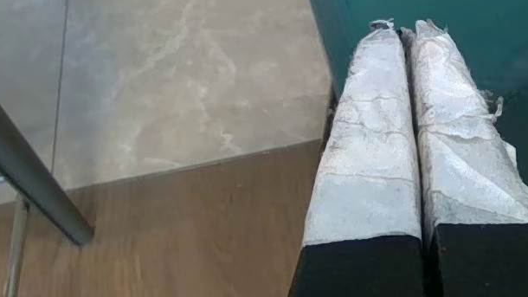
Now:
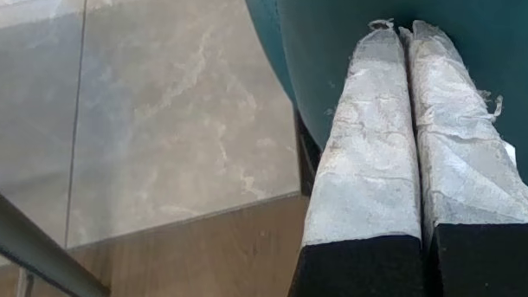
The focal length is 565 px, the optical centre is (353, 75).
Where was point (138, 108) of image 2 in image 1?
[122, 69]
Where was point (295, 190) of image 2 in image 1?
[270, 148]
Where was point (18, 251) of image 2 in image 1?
[23, 176]
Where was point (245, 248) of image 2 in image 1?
[223, 197]
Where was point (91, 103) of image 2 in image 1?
[75, 62]
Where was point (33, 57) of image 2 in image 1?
[17, 17]
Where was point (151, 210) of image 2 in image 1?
[133, 161]
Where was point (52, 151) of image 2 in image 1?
[37, 104]
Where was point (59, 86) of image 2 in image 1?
[43, 45]
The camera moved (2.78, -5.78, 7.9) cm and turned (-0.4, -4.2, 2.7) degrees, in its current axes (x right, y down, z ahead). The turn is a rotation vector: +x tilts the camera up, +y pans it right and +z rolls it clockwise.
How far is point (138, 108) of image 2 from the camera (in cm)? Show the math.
Match in image 1: (122, 69)
Lens distortion: small
Without the rotation = (122, 69) rotated by (0.4, 4.2, -2.7) degrees = (169, 75)
Shift in y = 75 − 108 = -33 px
Pixels from centre = 75 − 75 = 0 px
Depth = (focal length × move down − pixels from centre × move ahead) / shift = (565 × (-5.78) − 0 × 7.9) / (-33) = (-3265.7 − 0) / (-33) = -3265.7 / (-33) = 99.0 cm
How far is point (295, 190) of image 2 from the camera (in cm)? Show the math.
Match in image 1: (270, 148)
Lens distortion: small
Without the rotation = (270, 148) rotated by (0.4, 4.2, -2.7) degrees = (315, 146)
Shift in y = 146 − 190 = -44 px
Pixels from centre = 146 − 75 = 71 px
Depth = (focal length × move down − pixels from centre × move ahead) / shift = (565 × (-5.78) − 71 × 7.9) / (-44) = (-3265.7 − 560.9) / (-44) = -3826.6 / (-44) = 87.0 cm
